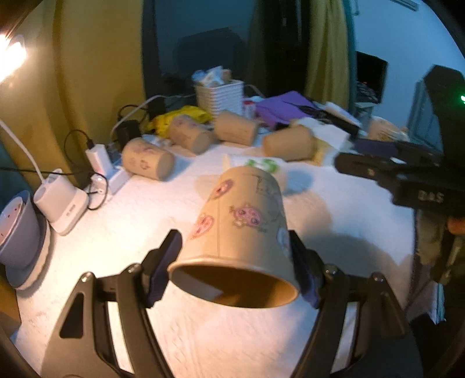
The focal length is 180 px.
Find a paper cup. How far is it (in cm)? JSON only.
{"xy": [234, 259], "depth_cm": 6.6}
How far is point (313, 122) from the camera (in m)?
0.333
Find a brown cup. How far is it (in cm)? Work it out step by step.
Pixel: (233, 128)
Edge pixels: (230, 142), (240, 115)
Apparent size = sqrt((240 - 230)**2 + (142 - 115)**2) = 29 px
Actual size ~ 6.0 cm
Depth = focal length * actual size / apparent size = 180 * 6.0 / 29 = 37.2 cm
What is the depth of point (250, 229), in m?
0.080
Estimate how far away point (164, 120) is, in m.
0.365
